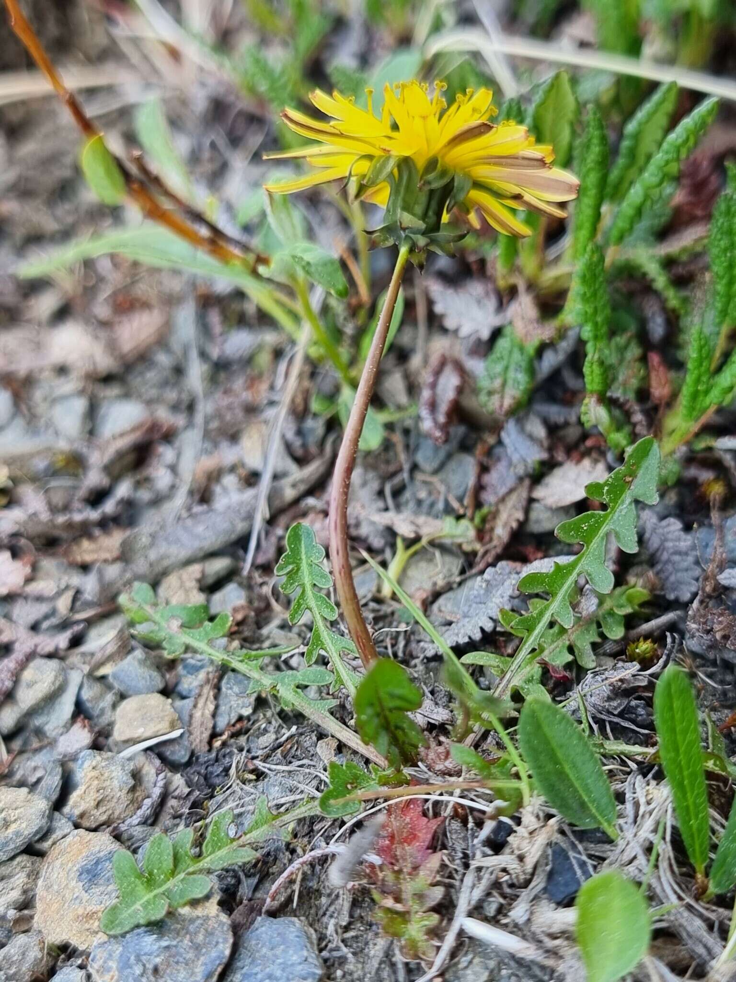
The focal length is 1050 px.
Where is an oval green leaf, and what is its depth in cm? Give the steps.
Position in the image: (682, 759)
Opposite edges: (670, 665), (700, 871)
Size in the image = sqrt((700 - 670)**2 + (871 - 665)**2) = 208 px
Real size ~ 2.1 cm
Distance from the camera = focal length * real size / size in the image = 1050 * 2.1 / 208 = 10.6 cm
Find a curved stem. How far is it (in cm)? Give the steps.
Position in the image: (348, 468)
Opposite edges: (365, 666), (406, 244)
Size in the image = sqrt((406 - 365)**2 + (666 - 244)**2) = 424 px
Real size ~ 4.9 cm
Distance from the camera = focal length * real size / size in the image = 1050 * 4.9 / 424 = 12.1 cm
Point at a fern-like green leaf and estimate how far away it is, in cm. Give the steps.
Position in the image: (591, 554)
Opposite edges: (495, 693), (656, 442)
Size in the image = sqrt((656 - 495)**2 + (693 - 442)**2) = 298 px
Real size ~ 3.5 cm
Distance from the camera = focal length * real size / size in the image = 1050 * 3.5 / 298 = 12.3 cm
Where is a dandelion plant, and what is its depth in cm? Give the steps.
Position in the image: (419, 210)
Opposite edges: (364, 662), (442, 85)
Size in the image = sqrt((442 - 364)**2 + (662 - 85)**2) = 582 px
Real size ~ 6.6 cm
Distance from the camera = focal length * real size / size in the image = 1050 * 6.6 / 582 = 11.9 cm
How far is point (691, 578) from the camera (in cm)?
12.5
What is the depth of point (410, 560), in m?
0.141
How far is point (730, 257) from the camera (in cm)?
12.9
